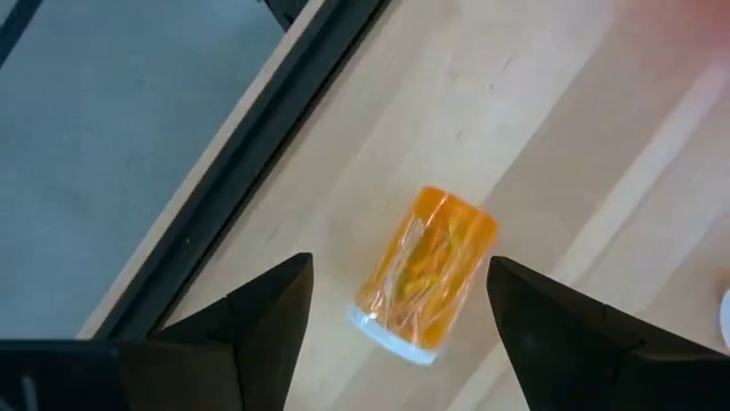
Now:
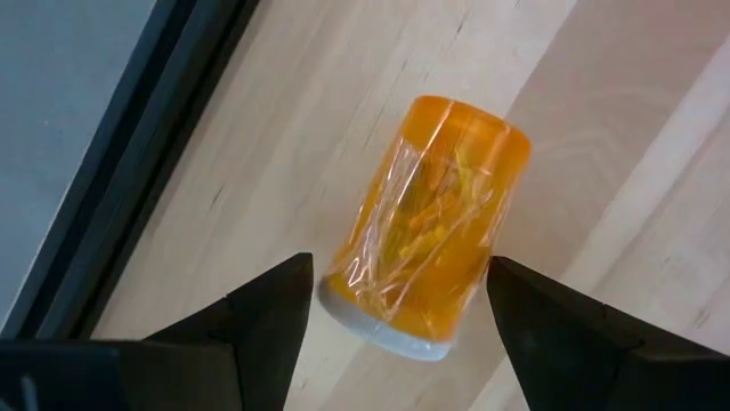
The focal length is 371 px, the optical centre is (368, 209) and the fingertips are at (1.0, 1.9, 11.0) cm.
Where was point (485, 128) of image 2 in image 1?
[468, 213]
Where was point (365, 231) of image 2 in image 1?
[385, 273]
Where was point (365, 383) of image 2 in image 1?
[369, 383]
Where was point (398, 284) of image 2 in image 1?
[405, 310]
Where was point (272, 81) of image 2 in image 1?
[321, 159]
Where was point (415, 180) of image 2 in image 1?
[421, 242]
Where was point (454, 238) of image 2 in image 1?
[443, 283]
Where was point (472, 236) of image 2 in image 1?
[455, 283]
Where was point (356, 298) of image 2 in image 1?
[375, 316]
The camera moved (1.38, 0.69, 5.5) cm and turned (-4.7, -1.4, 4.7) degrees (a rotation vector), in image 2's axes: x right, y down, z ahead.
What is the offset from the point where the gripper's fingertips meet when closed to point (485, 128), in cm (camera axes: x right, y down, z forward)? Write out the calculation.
In image 1: (468, 213)
Lens distortion: small
With the camera's turn undone = (468, 213) rotated by (4.7, 1.4, -4.7) degrees = (477, 174)
Shift in y = 174 - 128 = 46 px
Pixels from centre = 174 - 209 = -35 px
Depth = (focal length * move down - pixels from centre * move ahead) / shift = (371 * 0.69 - (-35) * 5.5) / 46 = (255.99 - (-192.5)) / 46 = 448.49 / 46 = 9.7 cm
Right of the camera = (x - centre x) * depth / focal length = (485 - 368) * 9.7 / 371 = 3.1 cm
Down from the camera = (y - centre y) * depth / focal length = (128 - 209) * 9.7 / 371 = -2.1 cm
Offset = (right, down, depth) - fingertips = (3.1, -2.1, 9.7) - (1.0, 1.9, 11.0) = (2.1, -4.0, -1.3) cm
Would the fingertips close on that exact spot? no
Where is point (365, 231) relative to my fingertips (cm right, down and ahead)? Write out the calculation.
In image 1: (385, 273)
Lens distortion: small
With the camera's turn undone = (385, 273) rotated by (4.7, 1.4, -4.7) degrees = (398, 240)
Shift in x = 398 - 365 = 33 px
Pixels from centre = 398 - 368 = 30 px
Depth = (focal length * move right - pixels from centre * move ahead) / shift = (371 * 1.38 - 30 * 5.5) / 33 = (511.98 - 165) / 33 = 346.98 / 33 = 10.5 cm
Right of the camera = (x - centre x) * depth / focal length = (365 - 368) * 10.5 / 371 = -0.1 cm
Down from the camera = (y - centre y) * depth / focal length = (231 - 209) * 10.5 / 371 = 0.6 cm
Offset = (right, down, depth) - fingertips = (-0.1, 0.6, 10.5) - (1.0, 1.9, 11.0) = (-1.1, -1.3, -0.5) cm
Would the fingertips close on that exact spot? maybe
